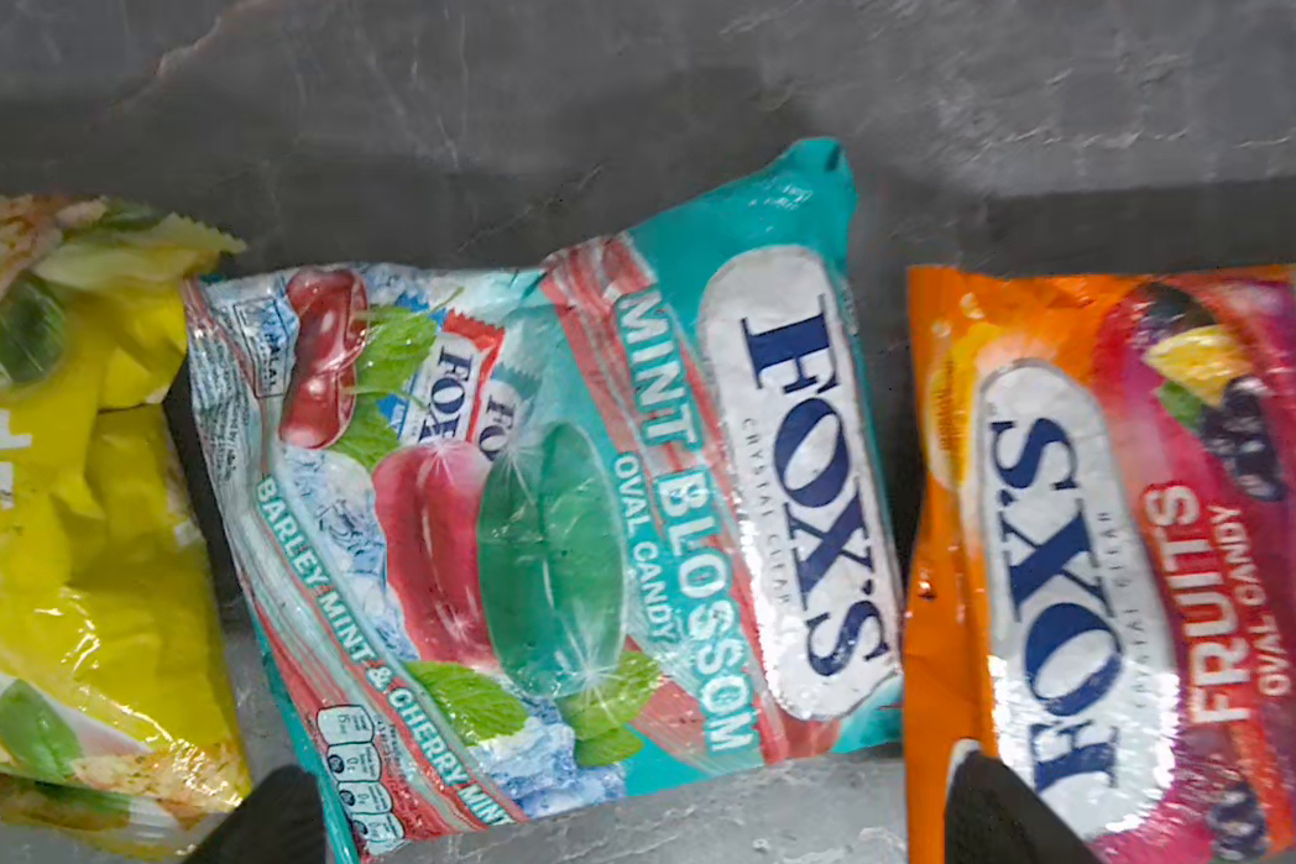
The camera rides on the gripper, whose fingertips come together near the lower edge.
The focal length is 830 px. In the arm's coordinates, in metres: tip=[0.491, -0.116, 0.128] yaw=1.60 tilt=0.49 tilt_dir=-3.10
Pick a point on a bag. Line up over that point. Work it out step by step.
Bag: at (552, 496)
Going straight down, the gripper lands at: (640, 615)
Gap right in the image: about -0.018 m
Gap up in the image: about 0.024 m
Image right, in the arm's axes = (cos(yaw), sin(yaw)) = (cos(1.60), sin(1.60)) = (-0.029, 1.000)
Image up, in the arm's axes = (-sin(yaw), cos(yaw)) = (-1.000, -0.029)
Move = gap right * image right + gap up * image up = -0.018 * (-0.029, 1.000) + 0.024 * (-1.000, -0.029) = (-0.023, -0.019) m
Goal = tip + move = (0.491, -0.116) + (-0.023, -0.019) = (0.468, -0.135) m
Length of the move = sqrt((-0.023)^2 + (-0.019)^2) = 0.030 m
Already lined up (within 0.02 m)? 0.030 >= 0.02, so no
